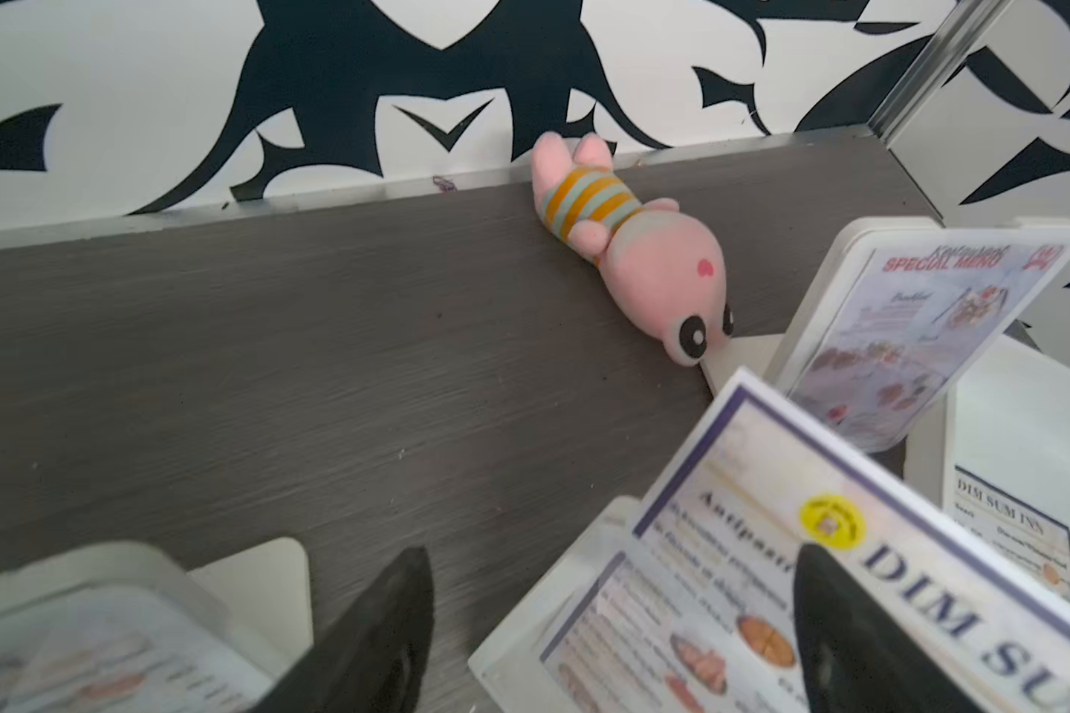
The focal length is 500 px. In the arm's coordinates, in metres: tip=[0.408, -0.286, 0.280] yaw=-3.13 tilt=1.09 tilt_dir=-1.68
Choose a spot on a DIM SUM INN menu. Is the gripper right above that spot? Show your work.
DIM SUM INN menu: pixel (672, 655)
Going straight down, the gripper lands at: (509, 636)
Error right in the picture ≈ 0.042 m
Error up in the picture ≈ -0.010 m
Picture right, in the arm's axes = (cos(yaw), sin(yaw)) = (cos(-3.13), sin(-3.13)) = (-1.000, -0.012)
Picture up, in the arm's axes = (-sin(yaw), cos(yaw)) = (0.012, -1.000)
Move = error right × picture right + error up × picture up = 0.042 × (-1.000, -0.012) + (-0.010) × (0.012, -1.000) = (-0.042, 0.009) m
Target = tip + move = (0.408, -0.286) + (-0.042, 0.009) = (0.366, -0.277) m
Length of the move = √((-0.042)² + 0.009²) = 0.043 m
Lined up (within 0.02 m)? 0.043 ≥ 0.02, so no
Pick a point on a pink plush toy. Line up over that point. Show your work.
Pink plush toy: pixel (657, 252)
Going straight down, the gripper lands at: (509, 636)
Error right in the picture ≈ 0.081 m
Error up in the picture ≈ 0.224 m
Picture right, in the arm's axes = (cos(yaw), sin(yaw)) = (cos(-3.13), sin(-3.13)) = (-1.000, -0.012)
Picture up, in the arm's axes = (-sin(yaw), cos(yaw)) = (0.012, -1.000)
Move = error right × picture right + error up × picture up = 0.081 × (-1.000, -0.012) + 0.224 × (0.012, -1.000) = (-0.078, -0.225) m
Target = tip + move = (0.408, -0.286) + (-0.078, -0.225) = (0.330, -0.511) m
Length of the move = √((-0.078)² + (-0.225)²) = 0.238 m
Already lined up (within 0.02 m)? 0.238 ≥ 0.02, so no
